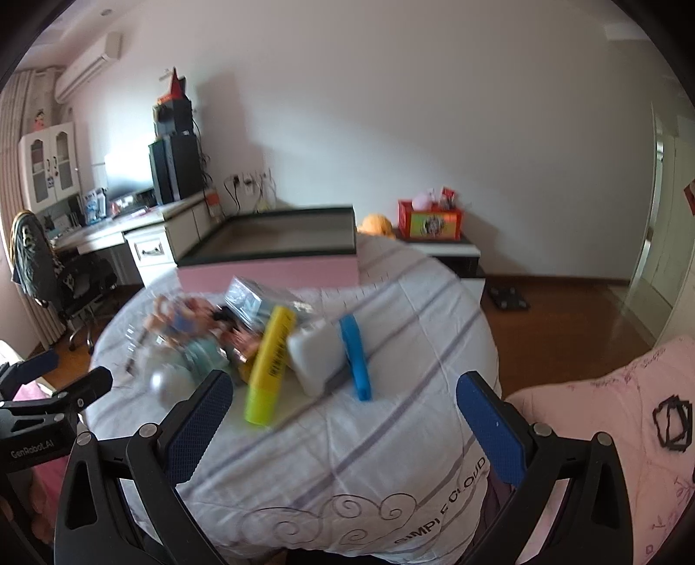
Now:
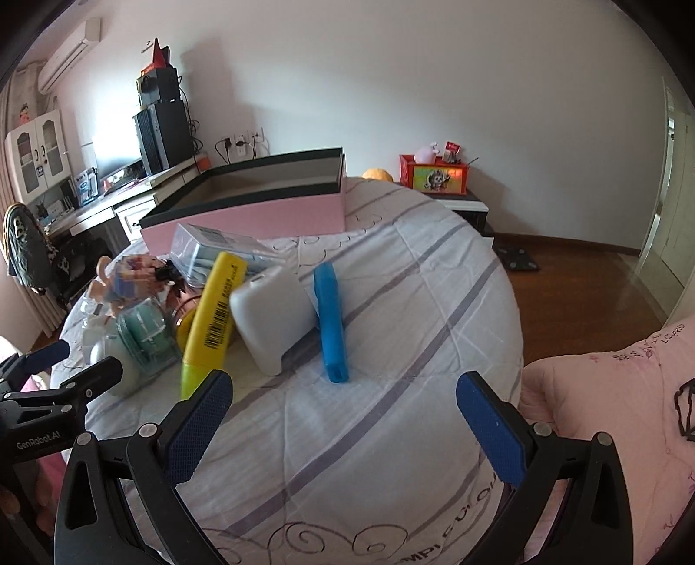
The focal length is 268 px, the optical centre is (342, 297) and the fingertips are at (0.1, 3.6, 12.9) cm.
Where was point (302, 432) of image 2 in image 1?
[342, 434]
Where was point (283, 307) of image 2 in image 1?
[327, 349]
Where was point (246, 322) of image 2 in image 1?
[300, 359]
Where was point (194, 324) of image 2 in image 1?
[260, 359]
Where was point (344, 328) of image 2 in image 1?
[367, 363]
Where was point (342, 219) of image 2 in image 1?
[357, 276]
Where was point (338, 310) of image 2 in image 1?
[362, 350]
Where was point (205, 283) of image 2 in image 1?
[263, 327]
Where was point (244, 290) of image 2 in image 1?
[298, 336]
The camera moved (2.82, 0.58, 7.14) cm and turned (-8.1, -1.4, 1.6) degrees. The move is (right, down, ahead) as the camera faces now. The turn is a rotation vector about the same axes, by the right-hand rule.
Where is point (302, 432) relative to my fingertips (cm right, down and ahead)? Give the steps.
Match in image 1: (342, 434)
Lens distortion: too large to triangulate
Depth: about 12.9 cm
Right of the camera: about -2.1 cm
Down from the camera: about 7.2 cm
From the fingertips = (right, down, depth) - fingertips = (-2.1, 7.2, 12.9) - (0.1, 3.6, 12.9) = (-2.2, 3.6, 0.0) cm
If I closed now, would that point be between the fingertips? no
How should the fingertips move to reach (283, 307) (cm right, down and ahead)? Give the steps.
Match in image 1: (327, 349)
Lens distortion: small
With the camera's turn undone = (327, 349) rotated by (8.1, 1.4, -1.6) degrees = (335, 311)
Shift in x = 335 - 283 = 52 px
Pixels from centre = 335 - 342 = -7 px
Depth = (focal length * move right - pixels from centre * move ahead) / shift = (268 * 2.82 - (-7) * 7.14) / 52 = (755.76 - (-49.98)) / 52 = 805.74 / 52 = 15.5 cm
Right of the camera = (x - centre x) * depth / focal length = (283 - 342) * 15.5 / 268 = -3.4 cm
Down from the camera = (y - centre y) * depth / focal length = (307 - 297) * 15.5 / 268 = 0.6 cm
From the fingertips = (right, down, depth) - fingertips = (-3.4, 0.6, 15.5) - (0.1, 3.6, 12.9) = (-3.5, -3.0, 2.6) cm
If I closed now, would that point be between the fingertips? no
